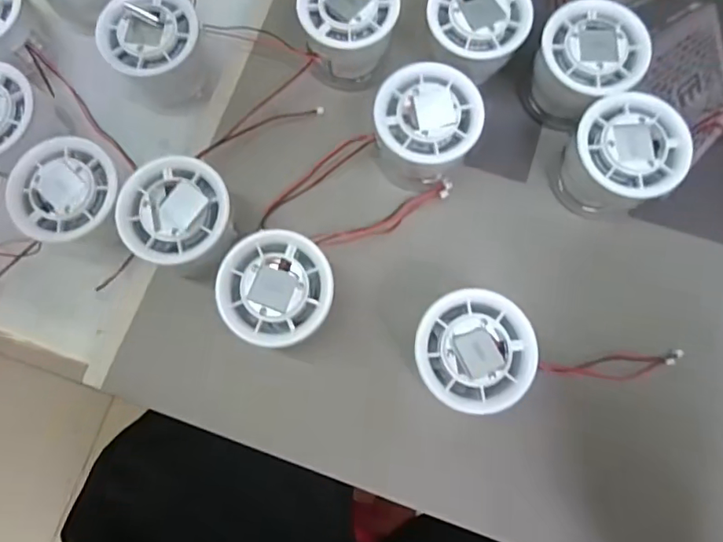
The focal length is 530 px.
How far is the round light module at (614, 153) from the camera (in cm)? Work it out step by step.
Edges: (562, 154), (694, 154)
Real size ≈ 7.5 cm
Size in the image = 694 − 562 = 132 px
Depth = focal length × real size / size in the image = 530 × 7.5 / 132 = 30.1 cm
